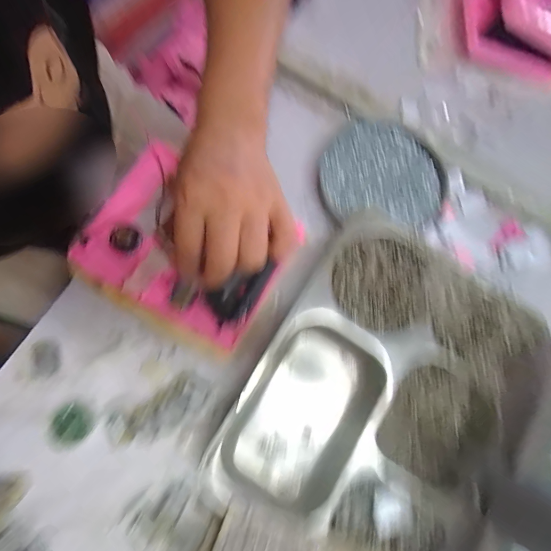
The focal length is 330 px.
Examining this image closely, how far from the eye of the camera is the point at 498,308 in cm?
29.8

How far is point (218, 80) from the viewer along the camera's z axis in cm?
24.8

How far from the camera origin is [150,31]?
3.183 feet

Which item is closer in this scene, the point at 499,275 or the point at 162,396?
the point at 162,396

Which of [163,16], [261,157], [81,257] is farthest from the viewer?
[163,16]

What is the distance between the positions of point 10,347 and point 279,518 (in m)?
0.881

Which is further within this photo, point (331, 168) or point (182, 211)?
point (331, 168)

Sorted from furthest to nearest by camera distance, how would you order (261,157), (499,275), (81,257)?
(499,275) → (81,257) → (261,157)

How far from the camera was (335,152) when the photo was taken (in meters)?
0.356

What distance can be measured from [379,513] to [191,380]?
7.49 inches

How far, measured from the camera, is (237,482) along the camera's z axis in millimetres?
266

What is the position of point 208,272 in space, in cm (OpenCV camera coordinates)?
(-4.7, -0.2, 22.9)

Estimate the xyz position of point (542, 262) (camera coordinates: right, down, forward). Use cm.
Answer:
(28.0, -1.4, 34.4)

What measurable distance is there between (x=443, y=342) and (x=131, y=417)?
0.937 feet

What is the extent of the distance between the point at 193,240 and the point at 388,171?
0.781 ft

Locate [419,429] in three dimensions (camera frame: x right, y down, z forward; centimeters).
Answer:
(12.7, 13.6, 29.0)

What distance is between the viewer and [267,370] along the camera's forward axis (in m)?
0.308

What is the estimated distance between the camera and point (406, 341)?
0.296 m

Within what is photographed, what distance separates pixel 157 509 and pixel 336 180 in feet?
1.147

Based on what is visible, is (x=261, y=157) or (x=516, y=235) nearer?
(x=261, y=157)

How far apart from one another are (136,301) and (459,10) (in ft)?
1.680

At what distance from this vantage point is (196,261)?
23.2 centimetres

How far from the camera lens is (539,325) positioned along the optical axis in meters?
0.297
